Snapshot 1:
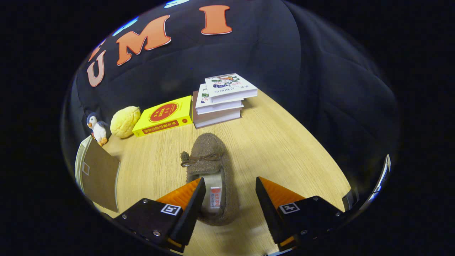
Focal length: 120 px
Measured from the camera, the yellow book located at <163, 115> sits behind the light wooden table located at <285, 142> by 102 mm.
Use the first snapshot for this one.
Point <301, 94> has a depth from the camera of 662 mm.
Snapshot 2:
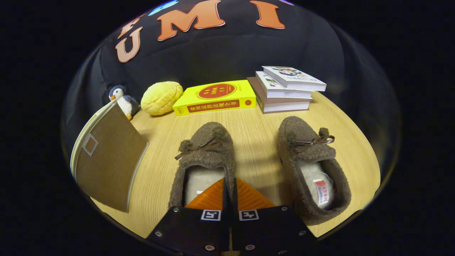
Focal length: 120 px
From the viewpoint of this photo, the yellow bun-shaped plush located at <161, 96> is 323 mm away.
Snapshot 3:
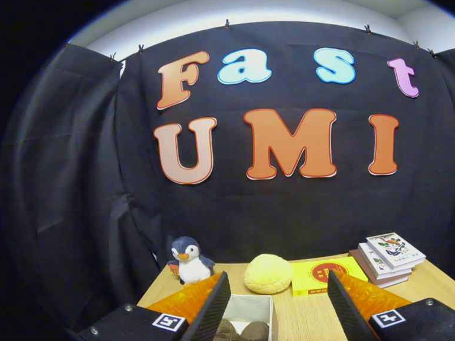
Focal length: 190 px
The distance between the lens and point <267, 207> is 768 mm.
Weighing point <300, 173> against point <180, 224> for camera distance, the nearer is point <300, 173>.
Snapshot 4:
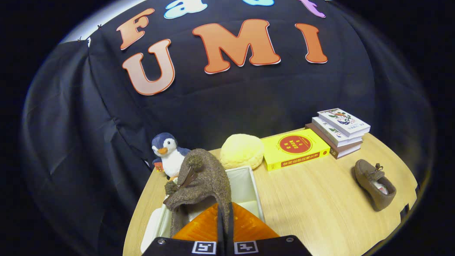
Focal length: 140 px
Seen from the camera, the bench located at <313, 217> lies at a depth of 243 mm.
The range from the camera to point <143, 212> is 383 mm.
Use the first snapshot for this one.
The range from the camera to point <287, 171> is 230 mm.
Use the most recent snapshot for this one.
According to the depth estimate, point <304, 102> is 679 mm from the camera.
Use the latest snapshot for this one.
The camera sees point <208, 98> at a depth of 674 mm.
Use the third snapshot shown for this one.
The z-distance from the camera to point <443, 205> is 509 mm.
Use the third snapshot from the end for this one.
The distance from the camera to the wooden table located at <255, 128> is 280 mm.
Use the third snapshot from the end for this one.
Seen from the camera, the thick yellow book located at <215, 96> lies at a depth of 355 mm.
